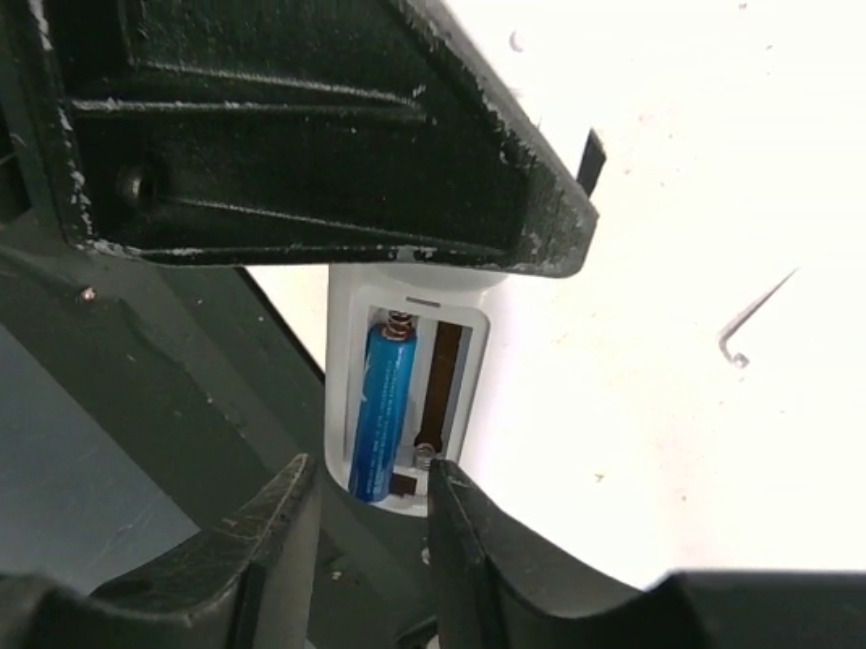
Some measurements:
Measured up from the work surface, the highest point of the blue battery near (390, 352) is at 213 mm.
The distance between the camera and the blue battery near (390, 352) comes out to 133 mm.
